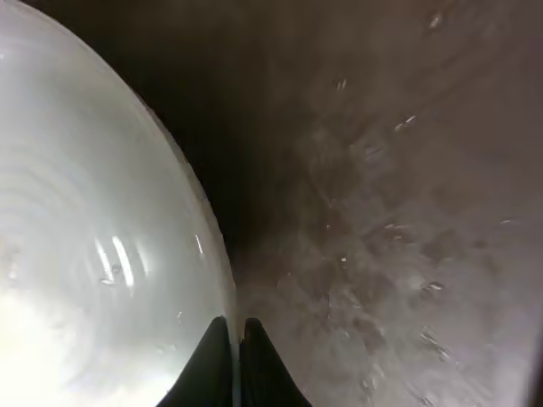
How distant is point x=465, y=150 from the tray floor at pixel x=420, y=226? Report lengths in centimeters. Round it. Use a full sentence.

The estimated distance from point x=465, y=150 to the tray floor at pixel x=420, y=226 is 3 centimeters.

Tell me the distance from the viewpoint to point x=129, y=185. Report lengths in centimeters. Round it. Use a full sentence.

Measured from the camera, point x=129, y=185 is 10 centimeters away.

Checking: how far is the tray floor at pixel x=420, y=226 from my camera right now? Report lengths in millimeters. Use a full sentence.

The z-distance from the camera to the tray floor at pixel x=420, y=226 is 120 millimeters.

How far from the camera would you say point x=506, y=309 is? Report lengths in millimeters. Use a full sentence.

The distance between the lens and point x=506, y=309 is 118 millimeters.

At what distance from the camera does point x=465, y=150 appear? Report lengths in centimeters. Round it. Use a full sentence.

Point x=465, y=150 has a depth from the camera of 12 centimeters.

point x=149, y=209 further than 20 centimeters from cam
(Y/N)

N

